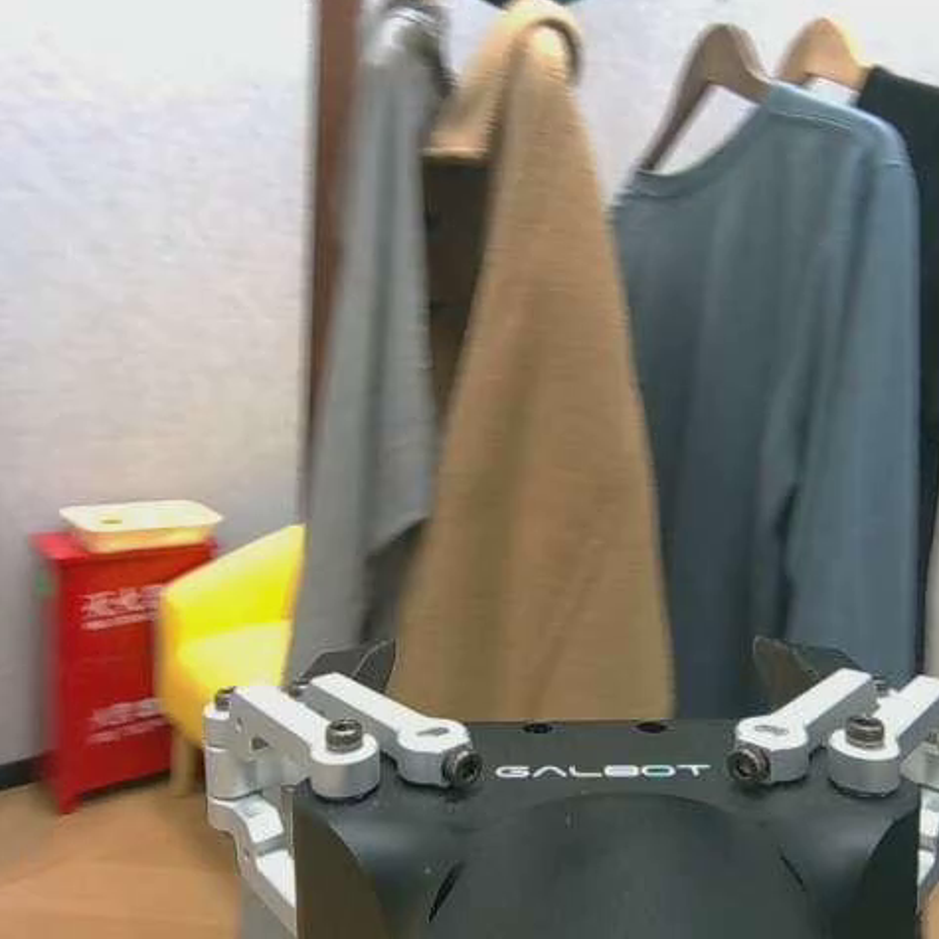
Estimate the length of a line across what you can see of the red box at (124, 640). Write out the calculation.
Real size ≈ 53.3 cm
Endpoints: (124, 552), (124, 781)
Size in the image = 781 - 552 = 229 px
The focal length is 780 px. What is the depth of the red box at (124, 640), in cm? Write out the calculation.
Depth = focal length * real size / size in the image = 780 * 53.3 / 229 = 181.5 cm
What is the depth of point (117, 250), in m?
1.792
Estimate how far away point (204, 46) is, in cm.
183.5
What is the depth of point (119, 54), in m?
1.723
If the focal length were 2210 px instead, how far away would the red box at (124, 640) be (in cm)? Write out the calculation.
Depth = focal length * real size / size in the image = 2210 * 53.3 / 229 = 514.4 cm
